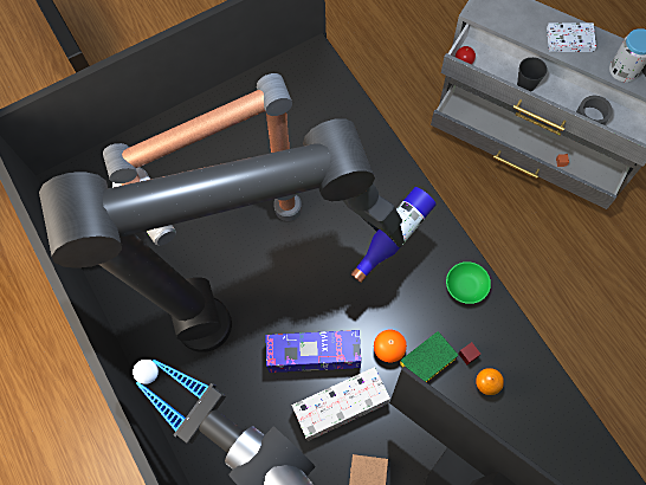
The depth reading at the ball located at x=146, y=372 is 1.19 metres.
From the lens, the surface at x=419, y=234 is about 1.70 metres away.
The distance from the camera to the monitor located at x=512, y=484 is 1.21 metres.
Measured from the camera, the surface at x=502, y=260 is 2.47 metres away.
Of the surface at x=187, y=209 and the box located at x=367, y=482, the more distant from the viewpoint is the box located at x=367, y=482.
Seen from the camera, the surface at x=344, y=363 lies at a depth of 1.53 metres.
